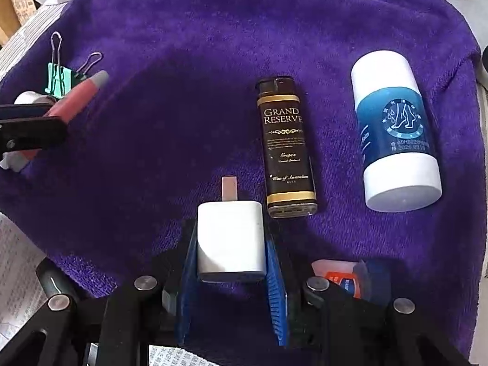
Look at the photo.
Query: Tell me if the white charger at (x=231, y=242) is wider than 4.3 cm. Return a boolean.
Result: false
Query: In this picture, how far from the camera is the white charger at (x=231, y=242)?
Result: 103 mm
